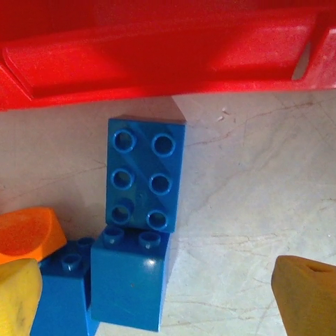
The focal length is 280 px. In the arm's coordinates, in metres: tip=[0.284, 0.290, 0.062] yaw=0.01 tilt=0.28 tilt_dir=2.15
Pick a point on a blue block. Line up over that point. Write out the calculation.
Blue block: pixel (130, 284)
Where the gripper would land: (164, 239)
Error right in the picture ≈ -0.014 m
Error up in the picture ≈ -0.019 m
Picture right, in the arm's axes = (cos(yaw), sin(yaw)) = (cos(0.01), sin(0.01)) = (1.000, 0.010)
Picture up, in the arm's axes = (-sin(yaw), cos(yaw)) = (-0.010, 1.000)
Move = error right × picture right + error up × picture up = -0.014 × (1.000, 0.010) + (-0.019) × (-0.010, 1.000) = (-0.014, -0.019) m
Target = tip + move = (0.284, 0.290) + (-0.014, -0.019) = (0.270, 0.271) m
Length of the move = √((-0.014)² + (-0.019)²) = 0.024 m
Lined up before the move (within 0.02 m)? 0.024 ≥ 0.02, so no
